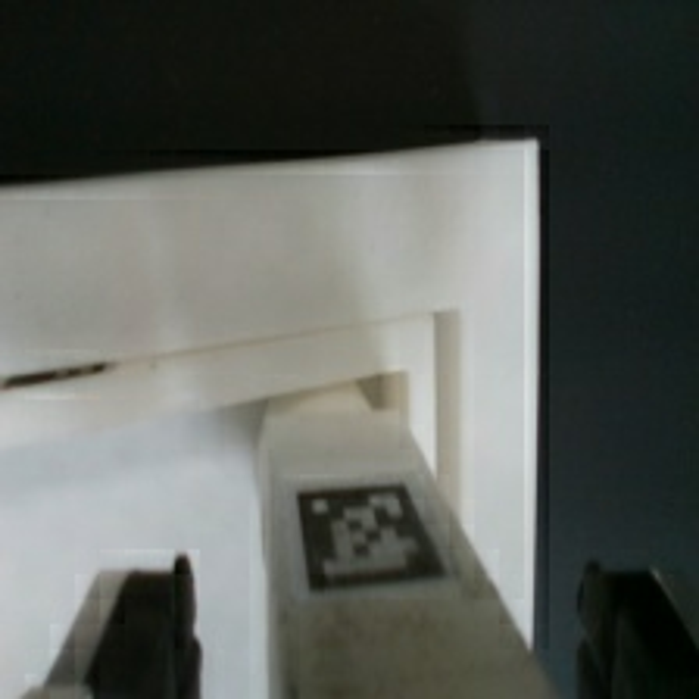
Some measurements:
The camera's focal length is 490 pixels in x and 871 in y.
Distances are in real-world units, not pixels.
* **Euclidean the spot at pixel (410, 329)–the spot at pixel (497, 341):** 2 centimeters
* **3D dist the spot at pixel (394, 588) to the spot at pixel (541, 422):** 10 centimeters
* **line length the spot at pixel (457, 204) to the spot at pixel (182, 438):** 8 centimeters
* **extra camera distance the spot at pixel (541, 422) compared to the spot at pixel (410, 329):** 4 centimeters
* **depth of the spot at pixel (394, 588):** 7 centimeters
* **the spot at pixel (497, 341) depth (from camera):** 12 centimeters
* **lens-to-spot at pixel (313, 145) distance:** 13 centimeters
